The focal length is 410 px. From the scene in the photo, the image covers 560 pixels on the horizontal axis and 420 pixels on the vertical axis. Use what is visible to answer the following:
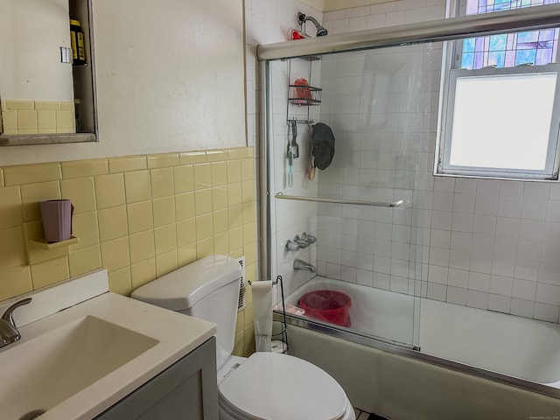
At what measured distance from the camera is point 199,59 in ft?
5.57

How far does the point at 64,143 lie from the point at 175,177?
50 cm

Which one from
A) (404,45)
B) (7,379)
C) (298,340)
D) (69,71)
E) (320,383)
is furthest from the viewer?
(298,340)

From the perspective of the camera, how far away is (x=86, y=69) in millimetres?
1217

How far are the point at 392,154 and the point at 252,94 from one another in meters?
0.82

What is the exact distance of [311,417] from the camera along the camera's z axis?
1354 millimetres

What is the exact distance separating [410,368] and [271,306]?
2.32 ft

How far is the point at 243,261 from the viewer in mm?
2090

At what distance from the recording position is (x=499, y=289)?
249cm

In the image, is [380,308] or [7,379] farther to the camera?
[380,308]

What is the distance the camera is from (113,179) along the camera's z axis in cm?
137

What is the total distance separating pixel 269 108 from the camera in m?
2.19

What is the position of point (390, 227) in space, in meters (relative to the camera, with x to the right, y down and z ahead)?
(0.63, 0.10, 2.33)

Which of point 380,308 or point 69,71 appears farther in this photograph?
point 380,308

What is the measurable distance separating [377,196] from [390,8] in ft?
4.03

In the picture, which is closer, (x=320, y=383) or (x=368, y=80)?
(x=320, y=383)

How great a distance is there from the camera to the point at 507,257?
2439 millimetres

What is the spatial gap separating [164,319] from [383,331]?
52.6 inches

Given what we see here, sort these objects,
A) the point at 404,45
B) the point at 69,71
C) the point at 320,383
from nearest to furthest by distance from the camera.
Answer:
the point at 69,71
the point at 320,383
the point at 404,45

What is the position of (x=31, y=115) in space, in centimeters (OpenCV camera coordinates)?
(-68, -26, 112)

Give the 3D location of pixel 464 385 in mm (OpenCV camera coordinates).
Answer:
(798, 760, 1779)

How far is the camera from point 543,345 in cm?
228

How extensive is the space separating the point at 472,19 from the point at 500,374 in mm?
1453
